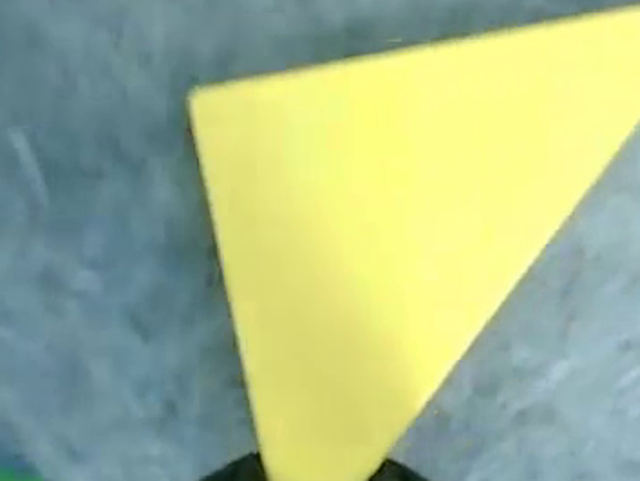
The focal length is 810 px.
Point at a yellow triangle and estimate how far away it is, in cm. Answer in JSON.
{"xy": [389, 190], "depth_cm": 11.3}
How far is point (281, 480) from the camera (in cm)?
12.2
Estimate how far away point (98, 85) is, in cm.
11.4
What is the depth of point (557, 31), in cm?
10.6
